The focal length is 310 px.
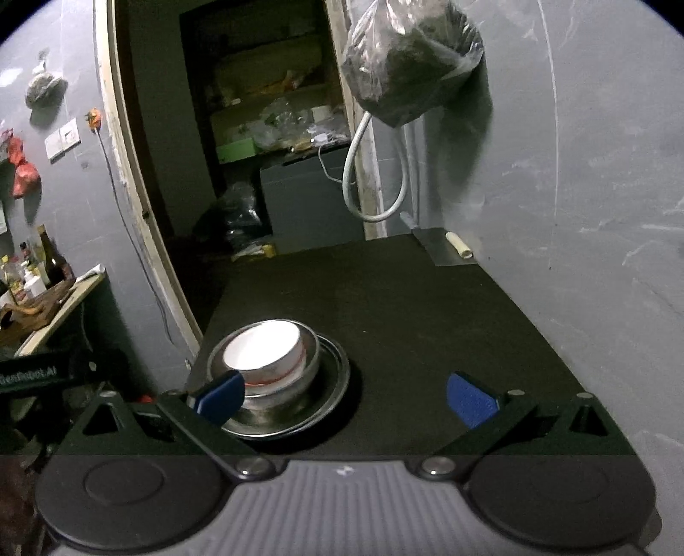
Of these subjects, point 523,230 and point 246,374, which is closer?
point 246,374

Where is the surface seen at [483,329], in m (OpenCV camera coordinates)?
(0.185, 0.045, 0.399)

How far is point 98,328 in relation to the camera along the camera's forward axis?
1.00m

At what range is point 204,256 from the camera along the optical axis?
1.81 metres

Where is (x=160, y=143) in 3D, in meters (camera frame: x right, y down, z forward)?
(-1.010, -0.823, 1.360)

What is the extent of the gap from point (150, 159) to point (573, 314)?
121.7 centimetres

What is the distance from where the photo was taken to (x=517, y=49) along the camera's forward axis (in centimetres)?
25.0

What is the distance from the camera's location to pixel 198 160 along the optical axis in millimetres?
1791

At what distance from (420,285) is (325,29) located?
2.00m

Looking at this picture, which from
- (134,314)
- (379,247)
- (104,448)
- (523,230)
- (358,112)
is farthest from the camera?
(134,314)

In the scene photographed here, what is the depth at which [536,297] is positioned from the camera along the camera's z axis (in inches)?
14.88

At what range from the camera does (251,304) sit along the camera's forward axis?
0.55 meters

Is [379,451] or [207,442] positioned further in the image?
[379,451]

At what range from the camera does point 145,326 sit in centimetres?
103.8

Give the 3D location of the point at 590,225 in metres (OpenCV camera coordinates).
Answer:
(0.246, -0.071, 0.245)

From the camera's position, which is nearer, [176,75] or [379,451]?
[379,451]

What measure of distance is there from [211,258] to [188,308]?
817 mm

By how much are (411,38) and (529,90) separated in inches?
6.68

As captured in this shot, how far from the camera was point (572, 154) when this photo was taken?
24.1cm

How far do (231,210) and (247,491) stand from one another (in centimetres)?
200.7

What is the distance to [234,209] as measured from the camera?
1.84m

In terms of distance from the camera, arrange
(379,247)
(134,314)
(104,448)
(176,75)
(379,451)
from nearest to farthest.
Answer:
(104,448) < (379,451) < (379,247) < (134,314) < (176,75)

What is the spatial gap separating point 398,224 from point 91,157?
1044 millimetres
